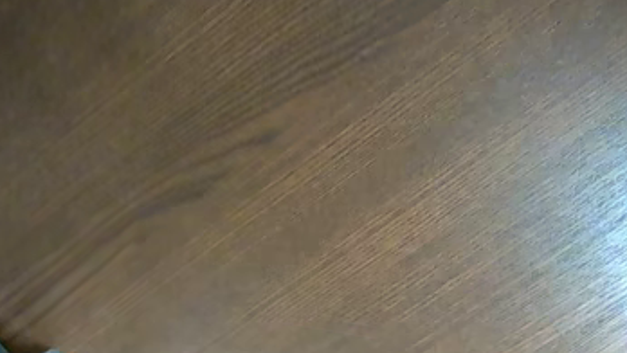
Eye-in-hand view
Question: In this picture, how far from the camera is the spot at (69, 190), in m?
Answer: 0.348 m.

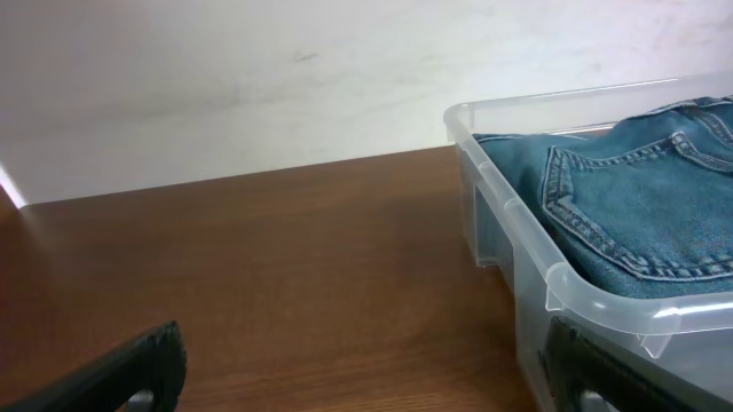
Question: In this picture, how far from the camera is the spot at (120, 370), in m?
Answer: 0.071 m.

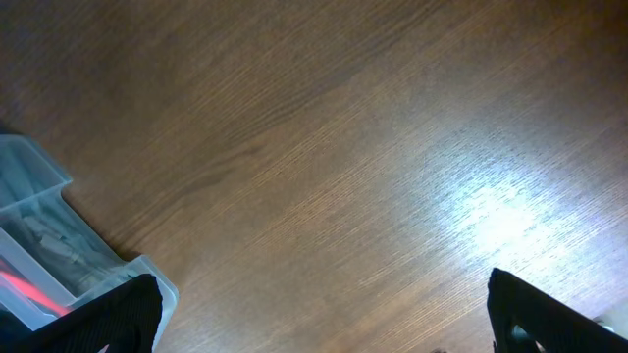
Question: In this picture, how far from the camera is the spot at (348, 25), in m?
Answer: 0.294 m.

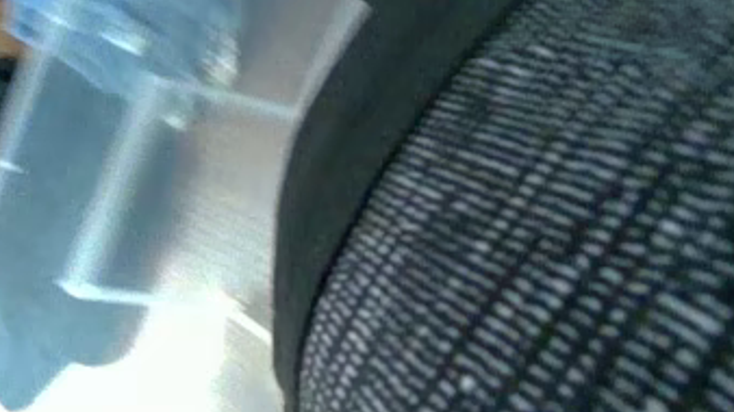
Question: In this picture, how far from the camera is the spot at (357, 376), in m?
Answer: 0.065 m.

